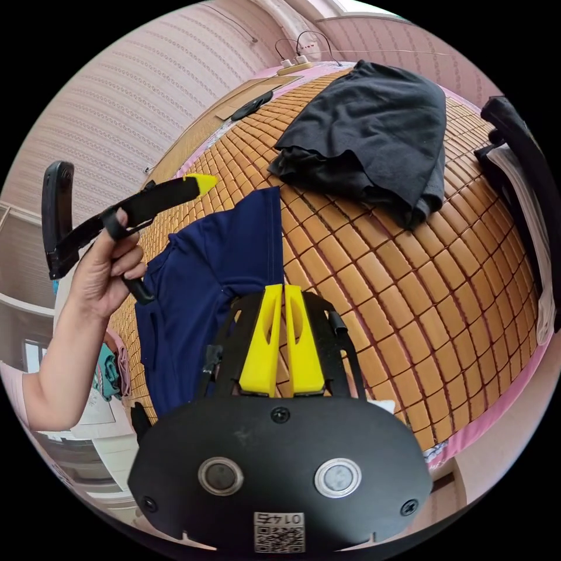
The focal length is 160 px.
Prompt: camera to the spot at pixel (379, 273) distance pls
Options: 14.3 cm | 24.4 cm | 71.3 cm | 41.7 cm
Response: 14.3 cm

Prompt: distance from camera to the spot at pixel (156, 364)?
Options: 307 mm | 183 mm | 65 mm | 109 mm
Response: 307 mm

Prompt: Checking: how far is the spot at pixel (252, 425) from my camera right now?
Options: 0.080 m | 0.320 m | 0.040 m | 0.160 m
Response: 0.040 m

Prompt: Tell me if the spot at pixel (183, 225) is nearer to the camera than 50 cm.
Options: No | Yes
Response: Yes

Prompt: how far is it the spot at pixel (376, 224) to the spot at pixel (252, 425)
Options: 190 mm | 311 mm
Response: 190 mm

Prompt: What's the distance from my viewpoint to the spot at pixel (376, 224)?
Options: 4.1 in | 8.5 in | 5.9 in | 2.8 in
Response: 5.9 in

